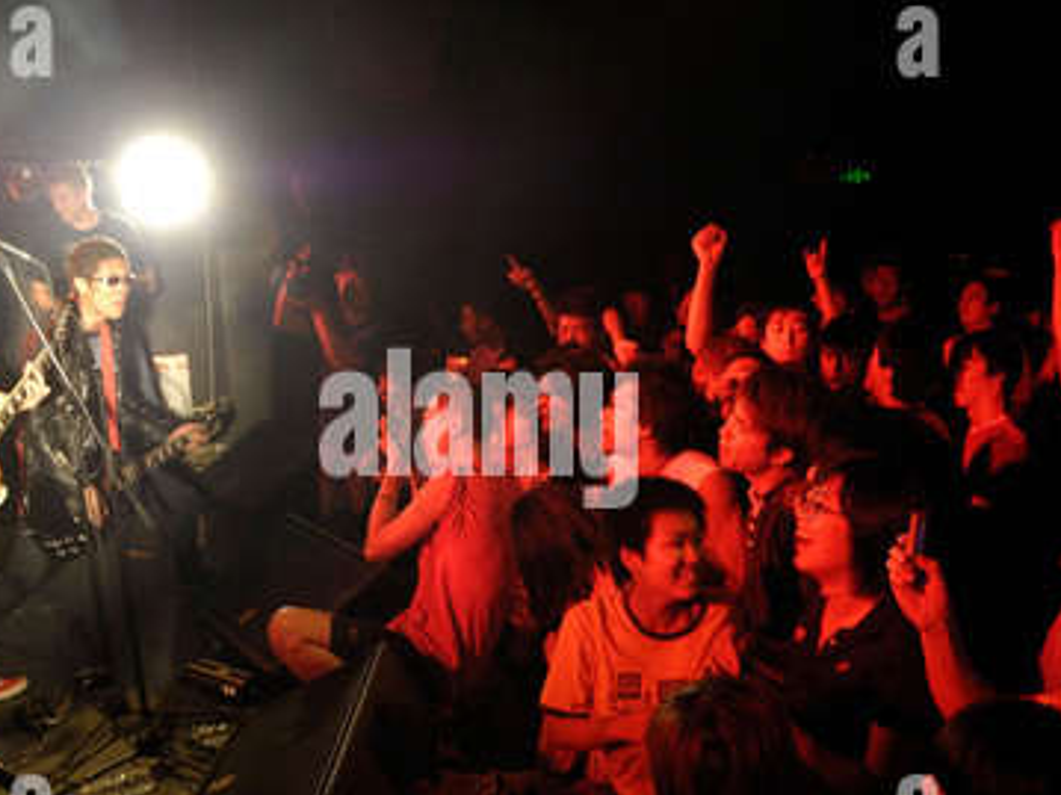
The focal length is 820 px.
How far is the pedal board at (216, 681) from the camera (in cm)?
305.7
